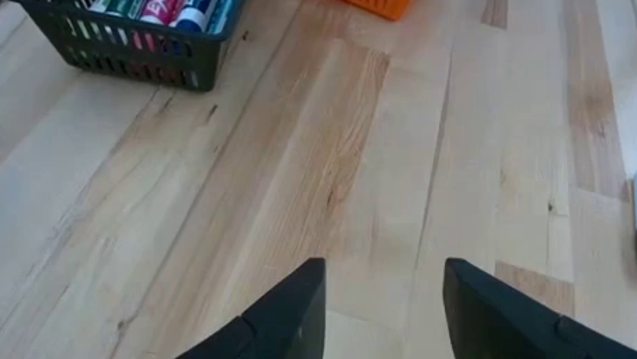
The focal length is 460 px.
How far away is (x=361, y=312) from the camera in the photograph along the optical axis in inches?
8.47

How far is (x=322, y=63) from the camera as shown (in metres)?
0.320

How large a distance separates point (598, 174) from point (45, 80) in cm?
35.1

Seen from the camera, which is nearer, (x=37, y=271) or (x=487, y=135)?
(x=37, y=271)

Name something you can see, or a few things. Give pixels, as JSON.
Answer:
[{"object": "black bin", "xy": [149, 16]}]

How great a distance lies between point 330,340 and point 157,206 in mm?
110

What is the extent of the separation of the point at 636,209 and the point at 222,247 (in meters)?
0.254

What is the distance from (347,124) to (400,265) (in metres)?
0.100

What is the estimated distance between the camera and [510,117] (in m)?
0.315

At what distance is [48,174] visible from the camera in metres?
0.239

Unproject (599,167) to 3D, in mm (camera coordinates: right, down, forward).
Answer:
(191, -8, 297)

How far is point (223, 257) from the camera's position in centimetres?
22.4

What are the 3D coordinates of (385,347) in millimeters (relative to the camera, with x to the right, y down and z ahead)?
(31, 78, 206)

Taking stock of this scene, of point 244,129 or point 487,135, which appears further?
point 487,135

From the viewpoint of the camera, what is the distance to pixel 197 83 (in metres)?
0.276

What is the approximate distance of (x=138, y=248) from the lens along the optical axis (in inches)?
8.69

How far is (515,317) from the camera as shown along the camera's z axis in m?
0.072

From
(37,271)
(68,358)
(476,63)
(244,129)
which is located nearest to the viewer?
(68,358)
